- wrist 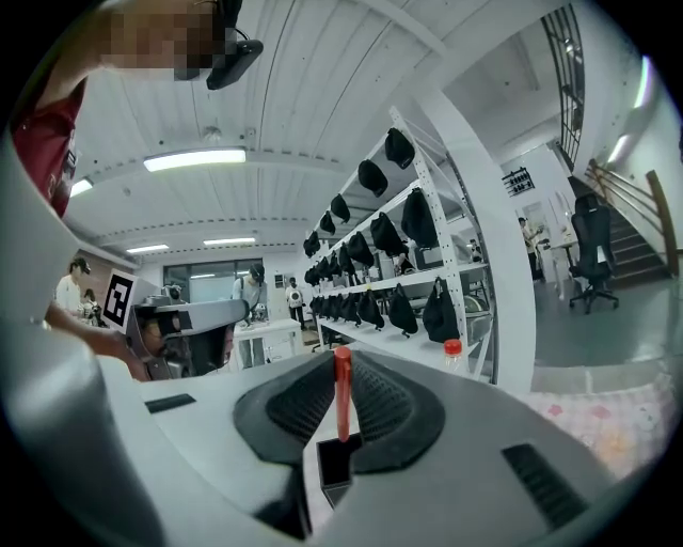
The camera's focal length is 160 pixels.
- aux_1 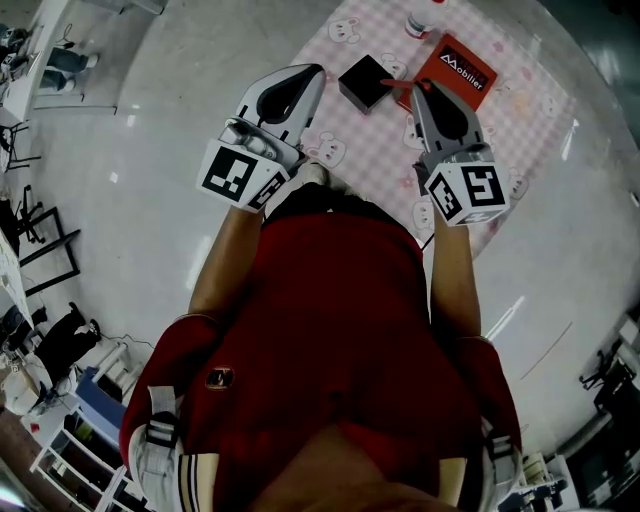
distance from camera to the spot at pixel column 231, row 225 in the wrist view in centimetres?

323 cm

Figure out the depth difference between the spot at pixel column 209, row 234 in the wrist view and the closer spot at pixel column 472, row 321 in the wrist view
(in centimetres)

255 cm

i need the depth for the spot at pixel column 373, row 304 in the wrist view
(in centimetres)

100 cm

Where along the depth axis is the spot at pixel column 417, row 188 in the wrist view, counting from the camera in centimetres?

66 cm

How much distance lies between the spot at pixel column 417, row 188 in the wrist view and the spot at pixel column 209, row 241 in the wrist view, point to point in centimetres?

444 cm

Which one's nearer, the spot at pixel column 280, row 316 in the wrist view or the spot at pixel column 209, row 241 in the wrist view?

the spot at pixel column 209, row 241 in the wrist view

